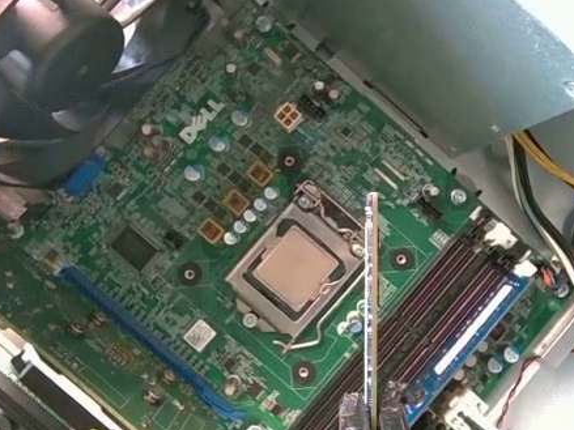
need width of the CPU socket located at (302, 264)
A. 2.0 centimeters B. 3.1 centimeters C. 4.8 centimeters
C
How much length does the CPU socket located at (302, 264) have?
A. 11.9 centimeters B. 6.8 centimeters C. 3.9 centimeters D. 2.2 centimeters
B
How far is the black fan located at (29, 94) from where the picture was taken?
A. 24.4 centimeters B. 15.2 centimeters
B
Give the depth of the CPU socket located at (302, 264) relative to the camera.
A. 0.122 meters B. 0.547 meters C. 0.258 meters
C
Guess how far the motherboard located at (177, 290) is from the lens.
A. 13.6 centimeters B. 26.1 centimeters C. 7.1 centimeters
B
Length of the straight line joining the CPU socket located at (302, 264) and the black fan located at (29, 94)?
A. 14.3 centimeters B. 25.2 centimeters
A
